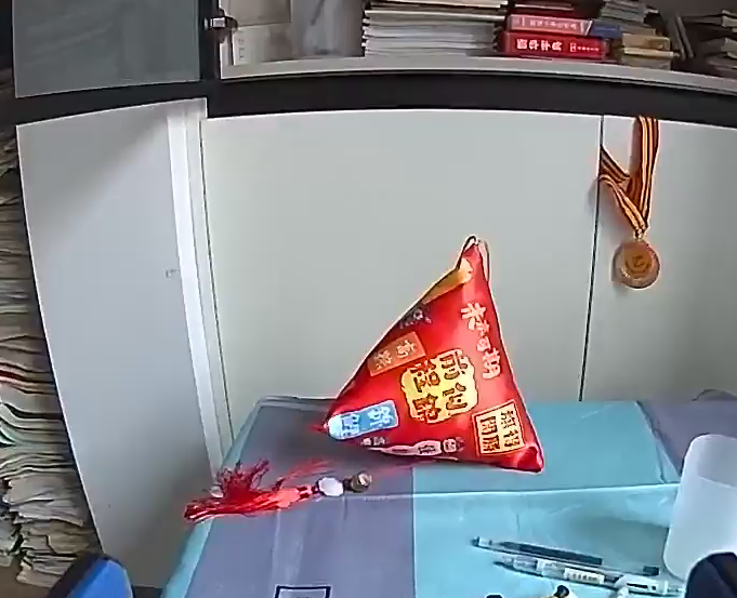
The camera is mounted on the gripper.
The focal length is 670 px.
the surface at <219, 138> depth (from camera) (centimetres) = 84.4
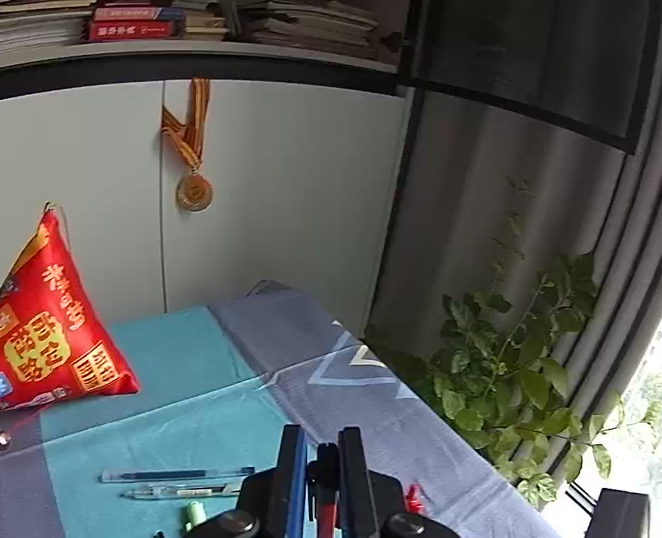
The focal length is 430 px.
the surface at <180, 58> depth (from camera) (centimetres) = 61.4
